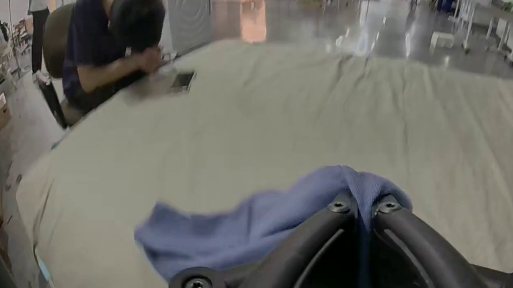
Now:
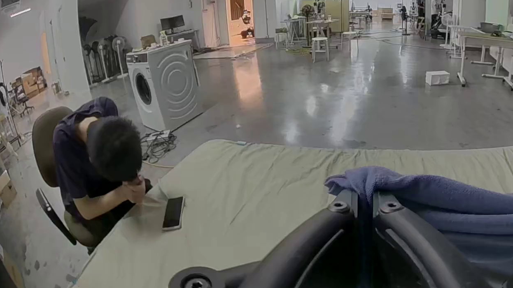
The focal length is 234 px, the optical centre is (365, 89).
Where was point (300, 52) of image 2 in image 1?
[310, 4]
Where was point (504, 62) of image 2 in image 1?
[509, 40]
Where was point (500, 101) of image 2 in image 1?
[499, 71]
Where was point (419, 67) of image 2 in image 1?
[426, 31]
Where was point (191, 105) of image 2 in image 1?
[200, 32]
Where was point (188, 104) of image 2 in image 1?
[197, 31]
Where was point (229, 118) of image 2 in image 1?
hidden
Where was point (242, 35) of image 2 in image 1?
out of view
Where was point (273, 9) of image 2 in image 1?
out of view
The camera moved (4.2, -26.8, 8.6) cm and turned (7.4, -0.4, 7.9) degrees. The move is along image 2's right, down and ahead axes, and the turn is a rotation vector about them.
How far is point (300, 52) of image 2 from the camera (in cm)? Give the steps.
Same point in image 1: (310, 4)
Lens distortion: too large to triangulate
Depth by eye ≈ 525.2 cm
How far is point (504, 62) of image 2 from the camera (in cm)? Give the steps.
Same point in image 1: (509, 40)
Lens distortion: too large to triangulate
Depth by eye ≈ 363.7 cm
